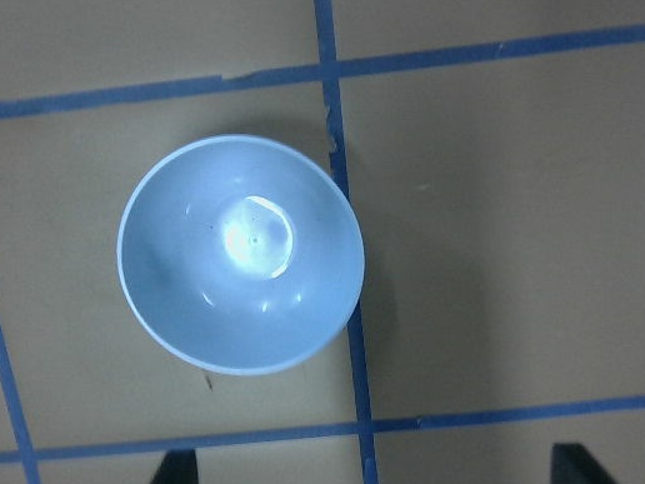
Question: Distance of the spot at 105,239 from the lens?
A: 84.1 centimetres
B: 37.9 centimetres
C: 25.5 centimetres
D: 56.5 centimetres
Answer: B

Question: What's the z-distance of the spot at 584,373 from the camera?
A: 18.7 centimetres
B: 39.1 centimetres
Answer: B

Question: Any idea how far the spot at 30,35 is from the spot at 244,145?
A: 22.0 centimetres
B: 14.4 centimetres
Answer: B

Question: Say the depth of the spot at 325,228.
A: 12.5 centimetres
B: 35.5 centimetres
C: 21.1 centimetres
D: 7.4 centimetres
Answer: B

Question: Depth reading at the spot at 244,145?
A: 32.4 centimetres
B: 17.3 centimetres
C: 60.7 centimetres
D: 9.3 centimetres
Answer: A

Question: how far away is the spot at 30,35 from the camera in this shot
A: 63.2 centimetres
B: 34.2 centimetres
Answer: B

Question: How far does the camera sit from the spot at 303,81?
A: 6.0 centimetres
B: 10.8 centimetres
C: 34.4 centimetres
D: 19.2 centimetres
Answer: C

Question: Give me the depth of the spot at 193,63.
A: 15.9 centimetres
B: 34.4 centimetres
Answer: B

